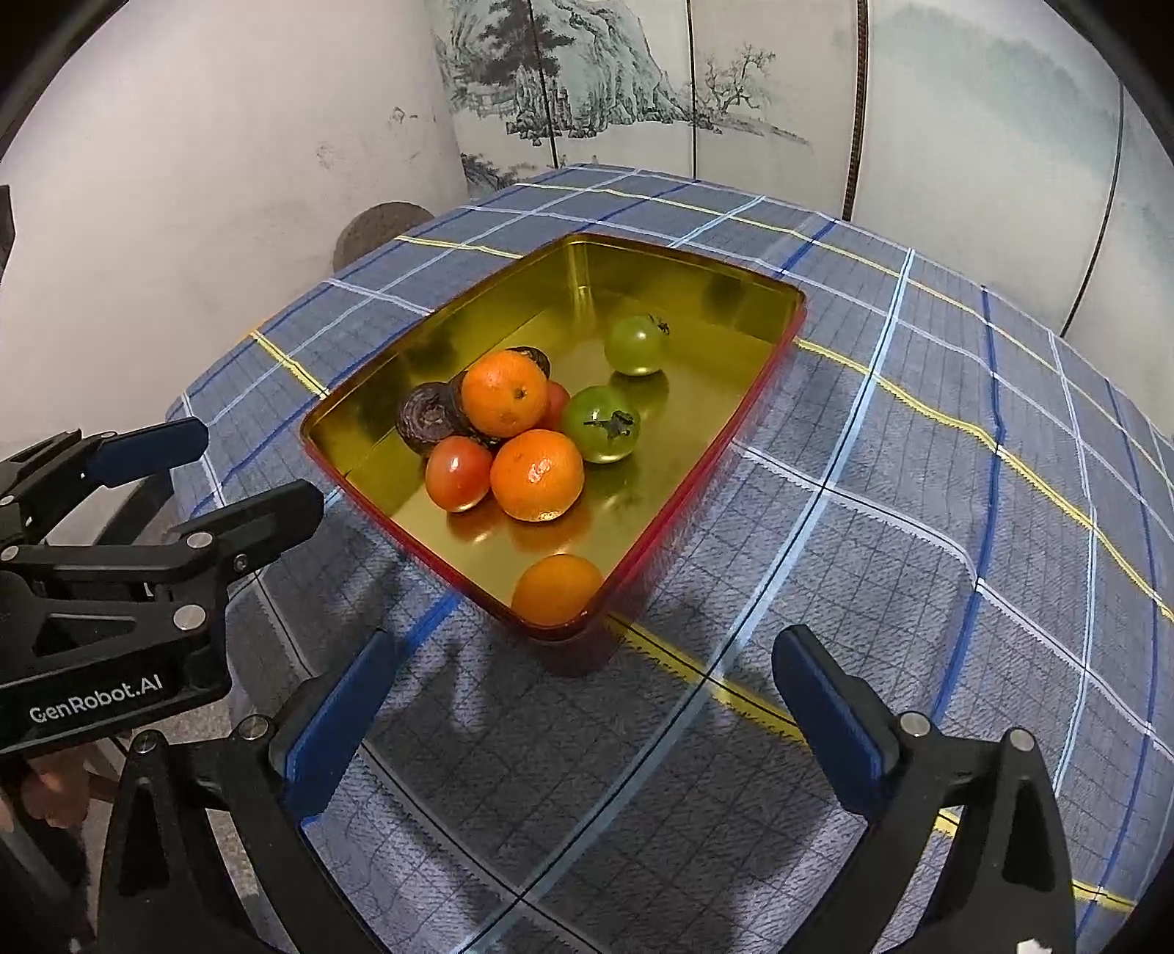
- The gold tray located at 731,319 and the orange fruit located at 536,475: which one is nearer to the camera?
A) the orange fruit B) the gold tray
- A
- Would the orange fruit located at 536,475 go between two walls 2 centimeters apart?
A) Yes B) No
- B
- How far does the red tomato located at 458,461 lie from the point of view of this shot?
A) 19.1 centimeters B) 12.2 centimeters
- A
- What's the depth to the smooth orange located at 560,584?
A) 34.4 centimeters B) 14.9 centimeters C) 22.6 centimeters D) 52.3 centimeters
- B
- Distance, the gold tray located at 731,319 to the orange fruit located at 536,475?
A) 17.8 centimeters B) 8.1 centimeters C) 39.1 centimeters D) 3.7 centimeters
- A
